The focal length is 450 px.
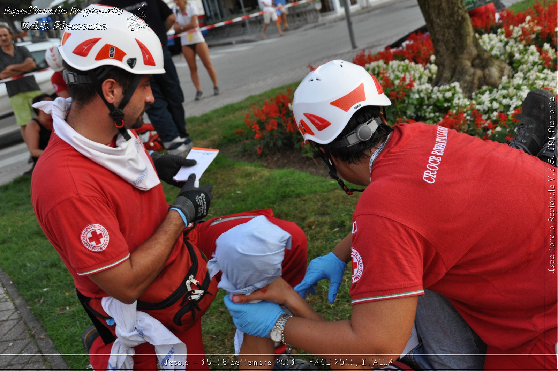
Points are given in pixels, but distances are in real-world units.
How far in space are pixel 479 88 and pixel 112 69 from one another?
172 inches

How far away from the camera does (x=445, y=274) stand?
1742mm

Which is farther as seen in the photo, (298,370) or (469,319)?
(298,370)

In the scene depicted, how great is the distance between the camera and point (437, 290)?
1.83 meters

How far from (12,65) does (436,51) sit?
21.0ft

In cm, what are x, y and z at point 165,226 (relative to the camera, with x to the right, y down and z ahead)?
(-58, 21, 230)

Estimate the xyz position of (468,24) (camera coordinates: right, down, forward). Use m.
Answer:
(2.23, -1.89, 5.29)

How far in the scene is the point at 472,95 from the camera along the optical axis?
16.5 feet

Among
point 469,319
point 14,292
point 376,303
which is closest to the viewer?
point 376,303

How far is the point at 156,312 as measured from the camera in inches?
91.4

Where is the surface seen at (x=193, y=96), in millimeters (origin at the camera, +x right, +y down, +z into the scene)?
(-2064, -2144, 10836)

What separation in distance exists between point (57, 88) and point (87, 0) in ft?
11.2

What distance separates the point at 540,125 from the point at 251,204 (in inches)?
104

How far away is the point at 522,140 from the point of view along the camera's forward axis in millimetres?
2715

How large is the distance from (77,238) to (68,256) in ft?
0.36

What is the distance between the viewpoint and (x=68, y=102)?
92.5 inches

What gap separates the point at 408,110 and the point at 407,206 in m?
3.51

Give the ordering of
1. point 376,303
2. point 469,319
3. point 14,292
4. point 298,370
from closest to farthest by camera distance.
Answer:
point 376,303 → point 469,319 → point 298,370 → point 14,292

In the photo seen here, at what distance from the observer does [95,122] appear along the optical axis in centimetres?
222

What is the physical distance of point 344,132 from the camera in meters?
1.91

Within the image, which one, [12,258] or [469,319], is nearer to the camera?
[469,319]

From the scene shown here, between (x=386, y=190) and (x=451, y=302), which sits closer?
(x=386, y=190)

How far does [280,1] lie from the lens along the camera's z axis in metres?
19.4
